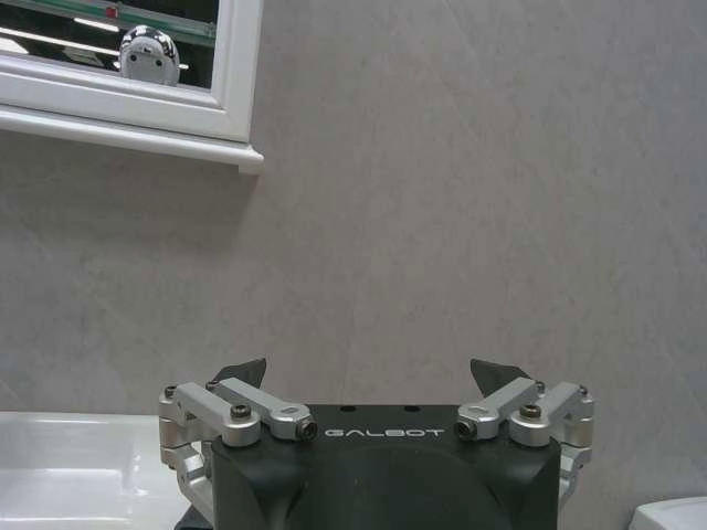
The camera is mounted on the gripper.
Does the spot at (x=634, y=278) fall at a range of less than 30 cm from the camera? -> No.
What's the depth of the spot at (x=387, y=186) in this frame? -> 65.7 cm or so.
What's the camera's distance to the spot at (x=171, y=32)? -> Roughly 50.9 cm from the viewpoint.
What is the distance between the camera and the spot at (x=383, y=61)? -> Roughly 63.7 cm.
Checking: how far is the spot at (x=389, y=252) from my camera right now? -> It's roughly 66.8 cm from the lens.
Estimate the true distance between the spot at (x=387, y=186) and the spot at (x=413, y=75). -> Looks like 17.1 cm.
